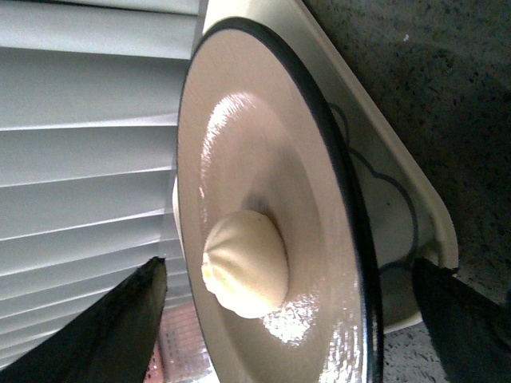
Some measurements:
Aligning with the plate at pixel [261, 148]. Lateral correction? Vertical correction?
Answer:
Left: 0.5 cm and up: 0.6 cm.
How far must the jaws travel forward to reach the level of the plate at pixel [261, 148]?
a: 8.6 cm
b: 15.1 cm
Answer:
a
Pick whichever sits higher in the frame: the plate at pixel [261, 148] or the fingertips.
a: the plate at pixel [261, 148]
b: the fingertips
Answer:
a
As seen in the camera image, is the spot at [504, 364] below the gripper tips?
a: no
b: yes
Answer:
b
